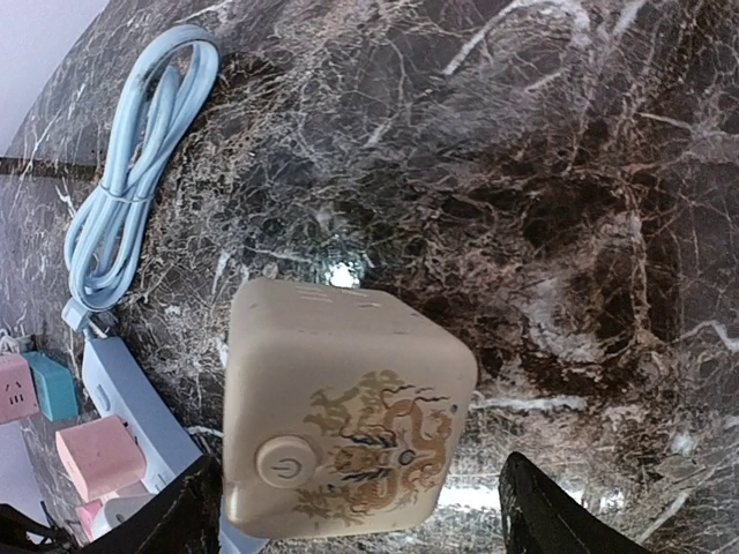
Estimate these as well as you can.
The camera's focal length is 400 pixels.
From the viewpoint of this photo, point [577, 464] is 10.9 cm away.
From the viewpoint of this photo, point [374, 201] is 14.1 cm away.
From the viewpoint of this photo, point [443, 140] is 12.7 cm away.
